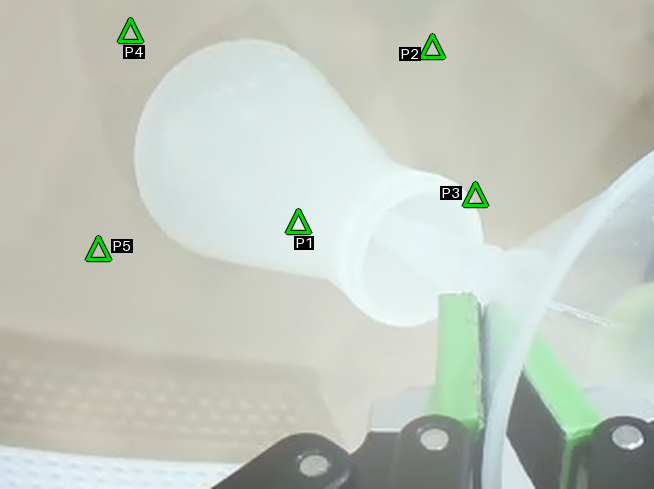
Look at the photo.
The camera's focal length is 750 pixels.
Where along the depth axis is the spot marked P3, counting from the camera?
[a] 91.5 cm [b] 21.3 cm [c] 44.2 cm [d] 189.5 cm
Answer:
c
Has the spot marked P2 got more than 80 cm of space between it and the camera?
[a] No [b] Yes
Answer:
a
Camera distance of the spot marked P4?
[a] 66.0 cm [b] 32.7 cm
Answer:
b
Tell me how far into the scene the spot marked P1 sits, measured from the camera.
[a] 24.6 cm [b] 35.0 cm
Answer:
a
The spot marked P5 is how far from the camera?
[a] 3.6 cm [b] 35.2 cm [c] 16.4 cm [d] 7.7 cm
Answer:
b
